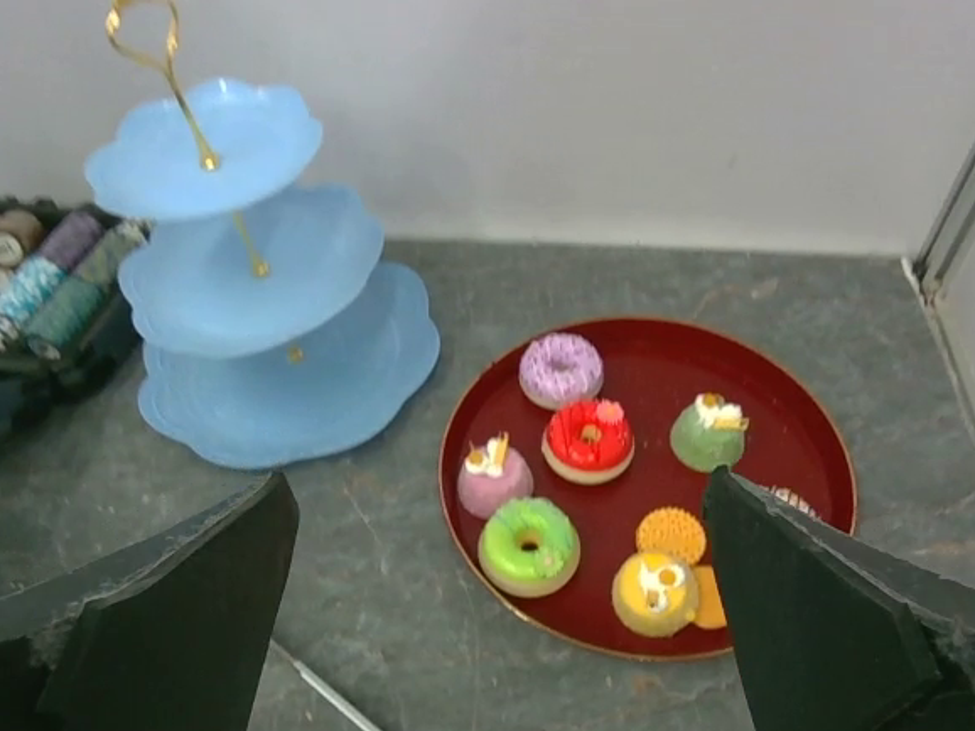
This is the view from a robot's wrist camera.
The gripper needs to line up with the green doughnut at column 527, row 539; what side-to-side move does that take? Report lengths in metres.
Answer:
right 0.016
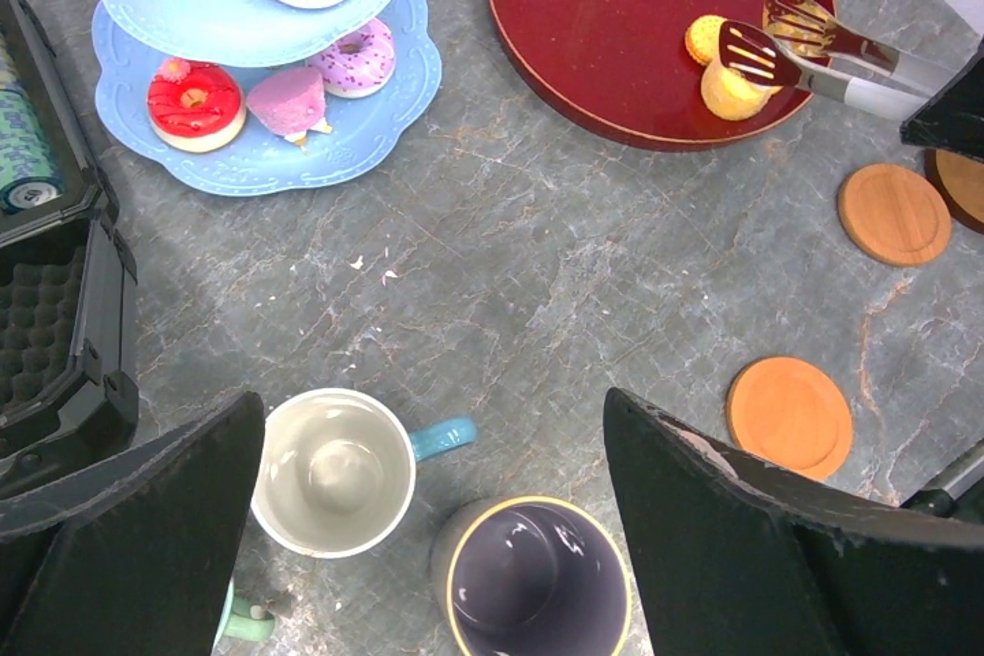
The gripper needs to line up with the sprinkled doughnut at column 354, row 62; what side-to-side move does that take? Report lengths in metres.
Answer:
left 0.057
